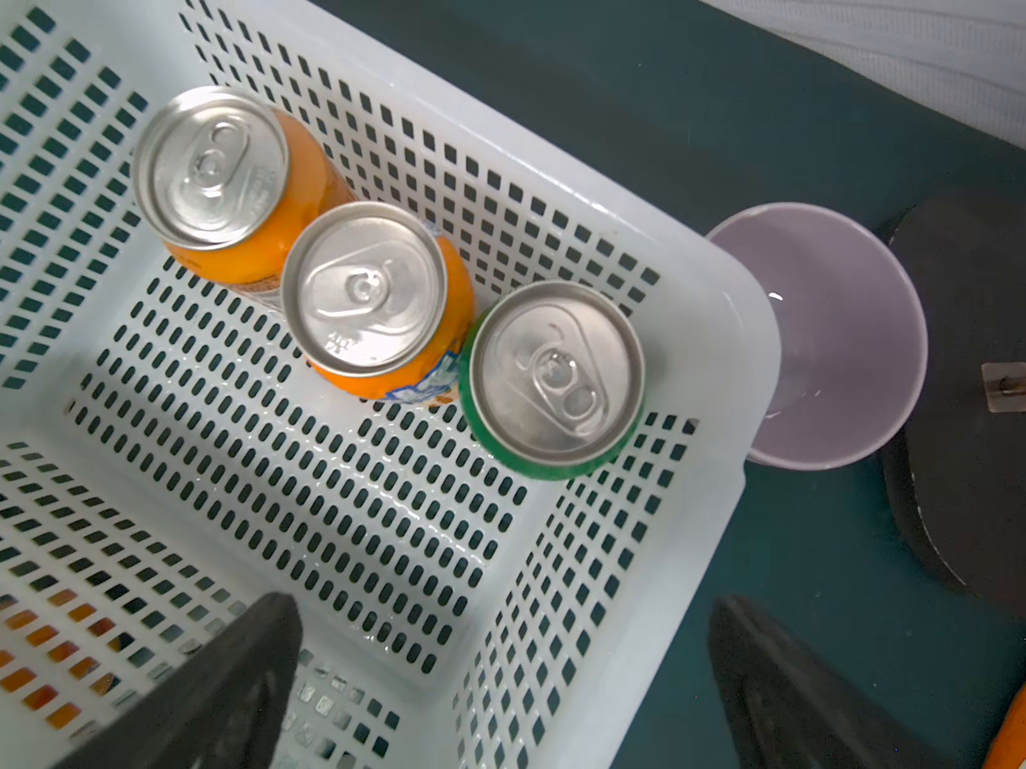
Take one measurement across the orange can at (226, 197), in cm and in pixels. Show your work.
Physical size ≈ 6.0 cm
Edge pixels: (182, 264), (283, 113)
Size in the image = √((283 − 182)² + (264 − 113)²) = 182 px
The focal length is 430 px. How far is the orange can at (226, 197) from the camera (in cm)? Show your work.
Distance = focal length × physical size ÷ size in the image = 430 × 6.0 ÷ 182 = 14.2 cm
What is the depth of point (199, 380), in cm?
25.6
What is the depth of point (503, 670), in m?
0.188
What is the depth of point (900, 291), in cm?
20.1
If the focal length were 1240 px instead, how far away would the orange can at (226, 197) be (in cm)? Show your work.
Distance = focal length × physical size ÷ size in the image = 1240 × 6.0 ÷ 182 = 40.9 cm
